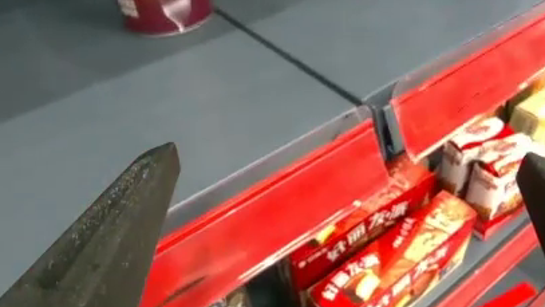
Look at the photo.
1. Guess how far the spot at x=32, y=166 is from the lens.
It's about 24.6 cm away.
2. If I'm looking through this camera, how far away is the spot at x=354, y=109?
I'd say 24.9 cm.
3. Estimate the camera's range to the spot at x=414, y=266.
About 51.6 cm from the camera.
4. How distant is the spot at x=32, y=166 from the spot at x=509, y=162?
It comes to 54.9 cm.
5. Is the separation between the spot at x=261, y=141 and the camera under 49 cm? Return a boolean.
true
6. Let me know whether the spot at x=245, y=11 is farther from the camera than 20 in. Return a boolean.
false
